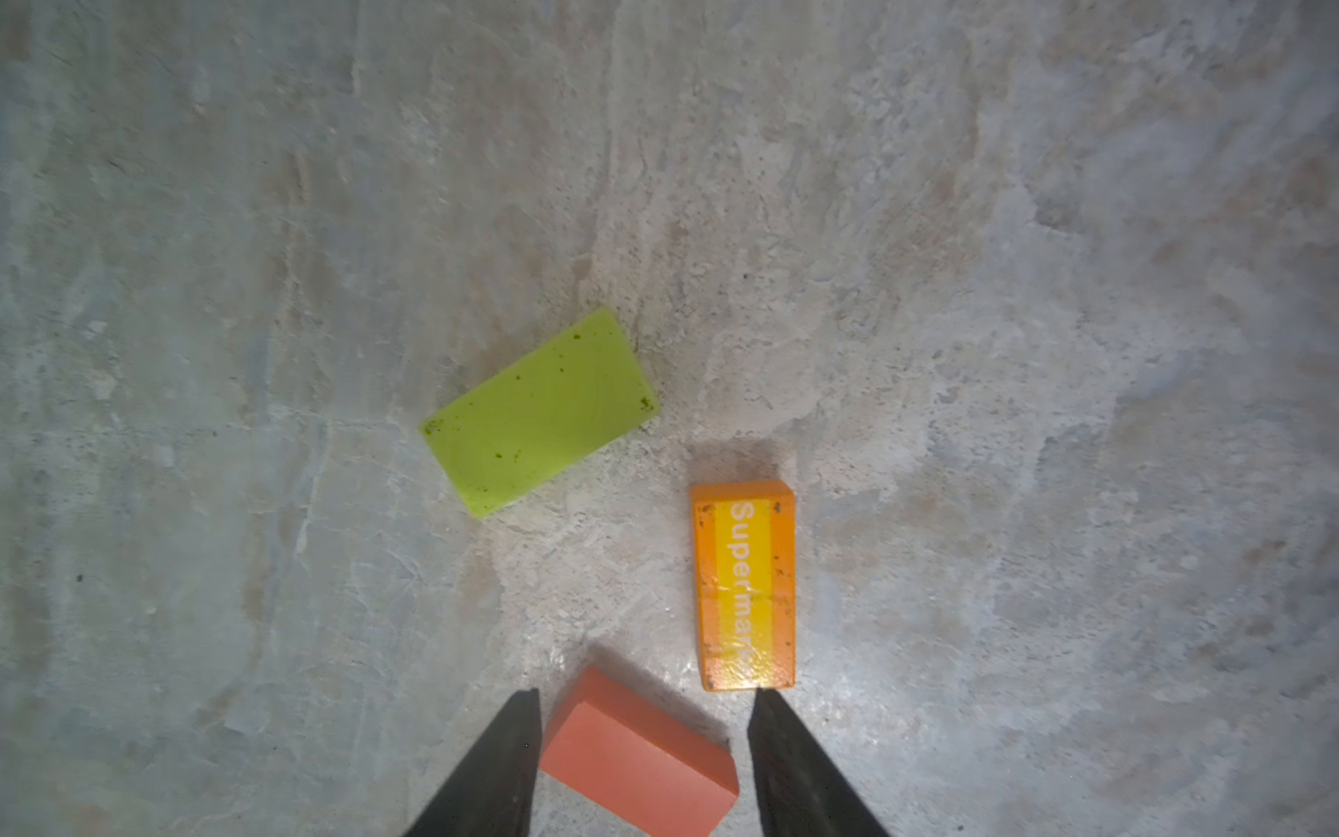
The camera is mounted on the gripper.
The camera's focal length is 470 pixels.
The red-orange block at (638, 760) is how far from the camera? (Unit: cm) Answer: Approximately 14.9 cm.
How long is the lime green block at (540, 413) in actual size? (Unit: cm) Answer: That's around 6.1 cm.
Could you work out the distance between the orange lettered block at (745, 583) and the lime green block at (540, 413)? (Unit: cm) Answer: approx 7.4 cm
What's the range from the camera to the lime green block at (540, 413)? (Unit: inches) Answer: Somewhere near 5.0 in.
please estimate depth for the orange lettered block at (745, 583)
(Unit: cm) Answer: 13.7 cm, roughly.
